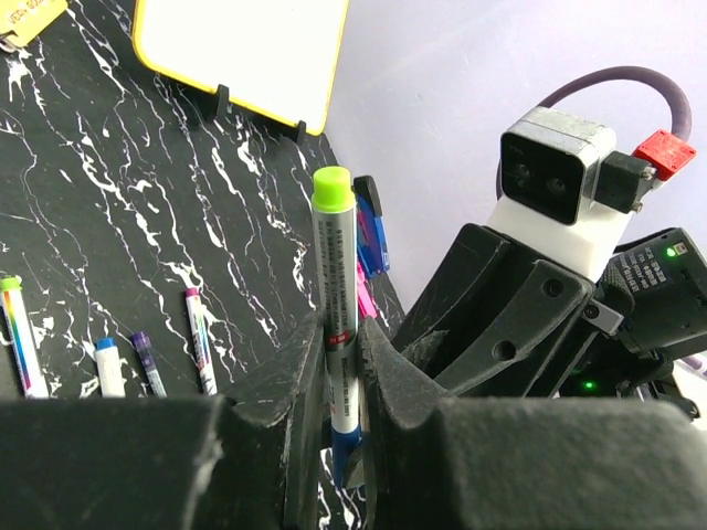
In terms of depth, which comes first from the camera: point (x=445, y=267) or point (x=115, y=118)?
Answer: point (x=445, y=267)
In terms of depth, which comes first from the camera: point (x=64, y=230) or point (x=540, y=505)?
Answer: point (x=540, y=505)
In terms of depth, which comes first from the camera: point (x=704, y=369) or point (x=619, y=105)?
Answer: point (x=704, y=369)
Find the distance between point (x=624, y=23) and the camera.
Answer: approx. 56.0 centimeters
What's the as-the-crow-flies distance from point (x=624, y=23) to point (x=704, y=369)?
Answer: approx. 47.8 centimeters
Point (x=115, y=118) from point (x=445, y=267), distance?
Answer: approx. 30.8 centimeters
